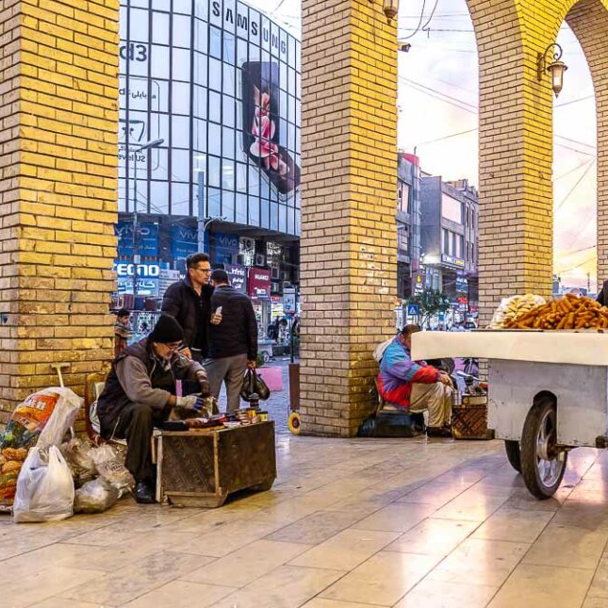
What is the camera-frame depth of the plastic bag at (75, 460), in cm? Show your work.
Edge pixels: (70, 439), (87, 481)
Physical span across the view ≈ 30.1 cm
Apparent span = √((87 − 70)² + (481 − 439)²) = 45 px
Focal length ≈ 780 px
Distance = focal length × physical span ÷ apparent span = 780 × 30.1 ÷ 45 = 521.7 cm
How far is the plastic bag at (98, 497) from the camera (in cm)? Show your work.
Edge pixels: (74, 495), (119, 495)
Physical span across the view ≈ 27.8 cm
Apparent span = 119 − 74 = 45 px
Distance = focal length × physical span ÷ apparent span = 780 × 27.8 ÷ 45 = 481.9 cm
